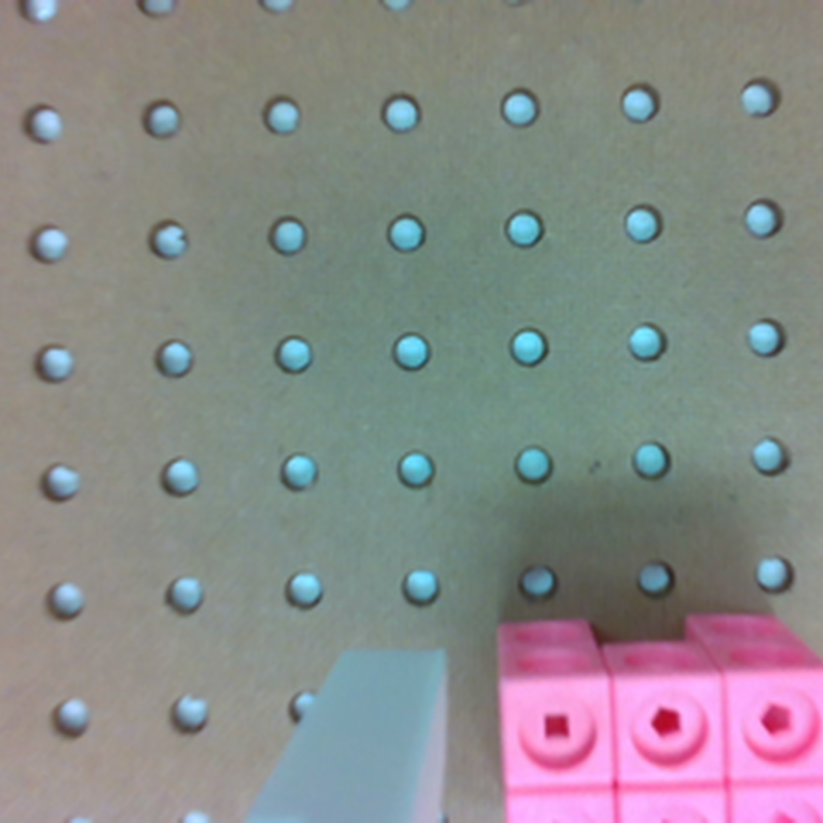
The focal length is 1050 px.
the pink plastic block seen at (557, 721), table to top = 0.045 metres
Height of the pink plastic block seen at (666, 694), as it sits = 0.045 metres
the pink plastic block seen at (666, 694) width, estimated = 0.018 metres
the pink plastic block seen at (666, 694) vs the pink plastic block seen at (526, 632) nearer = the pink plastic block seen at (666, 694)
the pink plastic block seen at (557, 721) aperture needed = 0.018 metres
